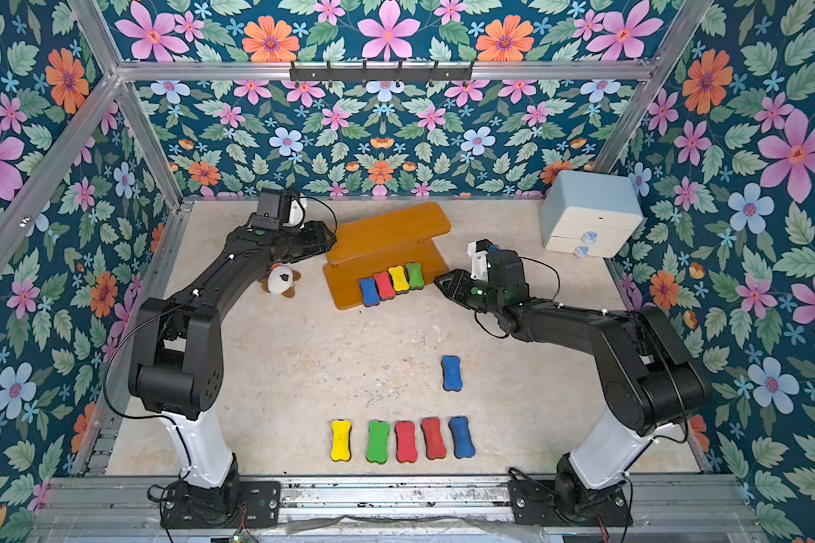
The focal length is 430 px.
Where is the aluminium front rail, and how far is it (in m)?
(313, 516), 0.744 m
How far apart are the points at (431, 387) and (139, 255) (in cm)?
79.1
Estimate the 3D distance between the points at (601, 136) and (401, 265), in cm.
62.0
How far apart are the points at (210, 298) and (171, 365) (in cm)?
8.9
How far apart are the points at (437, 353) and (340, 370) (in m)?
0.214
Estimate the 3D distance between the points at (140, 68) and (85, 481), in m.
0.844
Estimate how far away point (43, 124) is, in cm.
77.1
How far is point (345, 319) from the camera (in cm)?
99.1
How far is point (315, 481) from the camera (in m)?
0.786
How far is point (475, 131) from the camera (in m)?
1.110
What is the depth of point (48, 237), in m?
0.789
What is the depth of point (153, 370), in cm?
50.3
